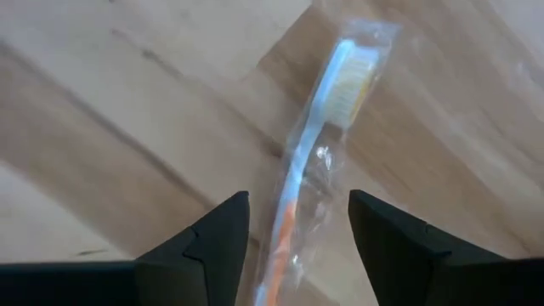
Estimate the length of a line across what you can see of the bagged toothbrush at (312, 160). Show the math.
Actual size ≈ 2.4 cm
Opposite edges: (284, 152), (339, 169)
Apparent size = √((339 - 284)² + (169 - 152)²) = 58 px
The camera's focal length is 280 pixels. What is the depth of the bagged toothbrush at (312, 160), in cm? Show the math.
Distance from the camera = focal length × actual size / apparent size = 280 × 2.4 / 58 = 11.6 cm
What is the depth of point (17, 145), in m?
0.11
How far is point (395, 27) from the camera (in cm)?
10.6
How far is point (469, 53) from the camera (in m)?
0.11
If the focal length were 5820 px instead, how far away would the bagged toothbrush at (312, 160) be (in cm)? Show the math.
Distance from the camera = focal length × actual size / apparent size = 5820 × 2.4 / 58 = 240.8 cm
